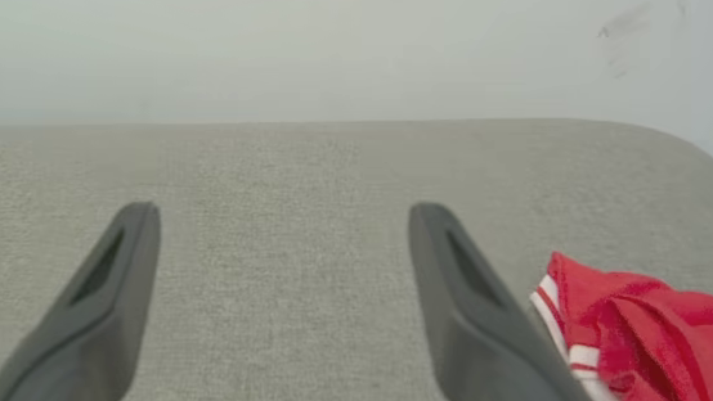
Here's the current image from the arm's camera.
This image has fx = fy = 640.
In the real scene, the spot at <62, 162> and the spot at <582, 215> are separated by 33.5 centimetres, point to point.
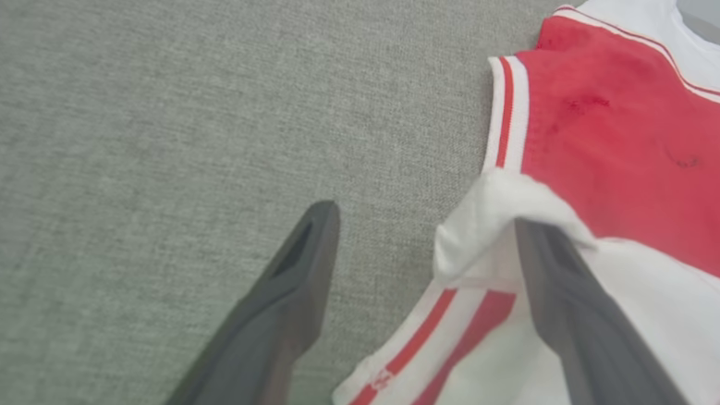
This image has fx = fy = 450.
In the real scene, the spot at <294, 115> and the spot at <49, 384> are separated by 9.7 centimetres, point to point.
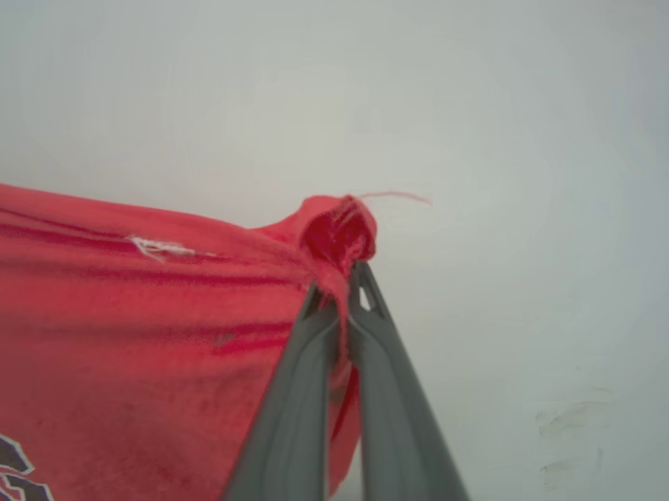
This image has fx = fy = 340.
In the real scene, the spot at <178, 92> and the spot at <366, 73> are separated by 18.9 centimetres, point to point.
